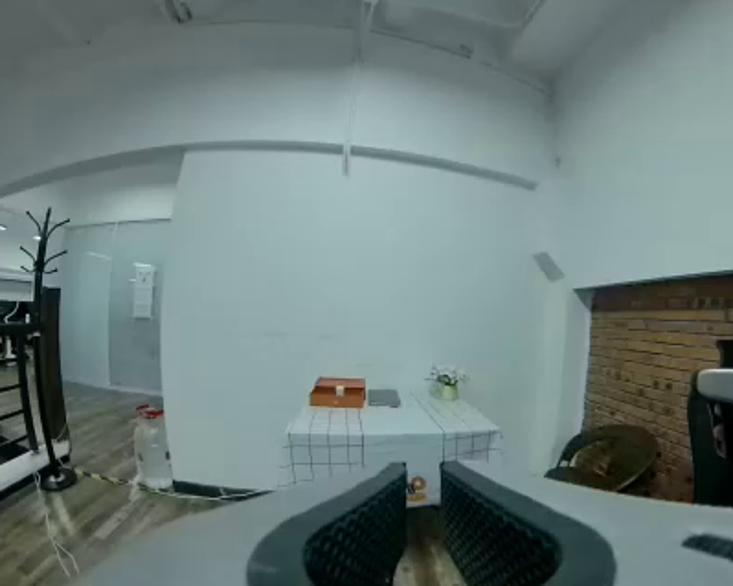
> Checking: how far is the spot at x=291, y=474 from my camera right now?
88cm
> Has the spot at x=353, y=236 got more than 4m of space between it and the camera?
nope
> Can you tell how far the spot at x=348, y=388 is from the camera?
130cm
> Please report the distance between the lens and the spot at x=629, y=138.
103cm
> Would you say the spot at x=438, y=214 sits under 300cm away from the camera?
yep
